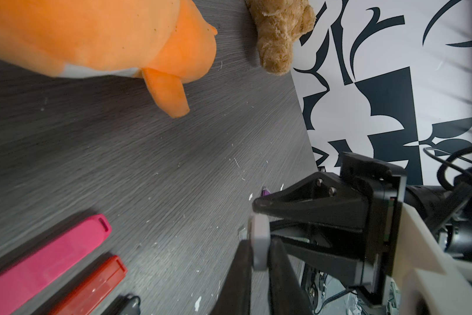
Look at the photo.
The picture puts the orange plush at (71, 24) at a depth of 79 mm.
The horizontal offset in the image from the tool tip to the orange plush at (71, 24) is 75 mm left.
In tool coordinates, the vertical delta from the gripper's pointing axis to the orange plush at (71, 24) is 91 mm up.
